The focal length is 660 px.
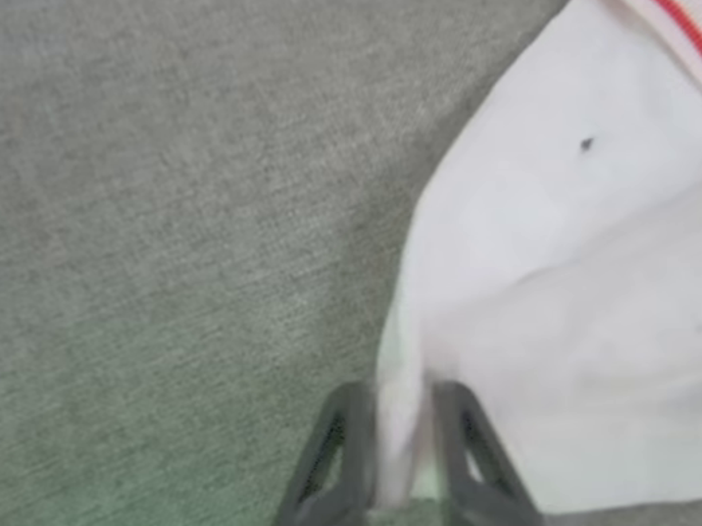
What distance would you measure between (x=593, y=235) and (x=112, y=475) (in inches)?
4.14

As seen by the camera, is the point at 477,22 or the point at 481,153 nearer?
the point at 481,153

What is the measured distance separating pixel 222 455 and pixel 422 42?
0.106 metres

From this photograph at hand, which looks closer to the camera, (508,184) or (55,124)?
(508,184)

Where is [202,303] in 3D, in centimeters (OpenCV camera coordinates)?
(-3.1, 0.9, 14.1)

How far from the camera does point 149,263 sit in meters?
0.144

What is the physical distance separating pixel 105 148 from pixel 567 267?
104mm

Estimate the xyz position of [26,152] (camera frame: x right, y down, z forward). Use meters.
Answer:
(-0.072, -0.024, 0.153)

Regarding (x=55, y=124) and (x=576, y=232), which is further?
(x=55, y=124)

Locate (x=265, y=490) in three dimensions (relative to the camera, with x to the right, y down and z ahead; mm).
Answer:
(-17, 44, 128)

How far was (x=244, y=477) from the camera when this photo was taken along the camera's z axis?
129 millimetres

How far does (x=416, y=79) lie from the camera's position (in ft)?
0.522

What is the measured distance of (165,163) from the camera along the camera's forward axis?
15.2cm

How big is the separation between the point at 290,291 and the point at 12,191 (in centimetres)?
6.5

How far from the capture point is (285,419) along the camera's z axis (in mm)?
132

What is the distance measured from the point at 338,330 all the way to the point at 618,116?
3.00 inches

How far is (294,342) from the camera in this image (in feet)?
0.451

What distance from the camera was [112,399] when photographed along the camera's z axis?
13.4cm

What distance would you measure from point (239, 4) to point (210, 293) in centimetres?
7.4

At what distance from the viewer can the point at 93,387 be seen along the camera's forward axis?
135 millimetres

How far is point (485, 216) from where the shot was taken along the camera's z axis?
12.5 centimetres
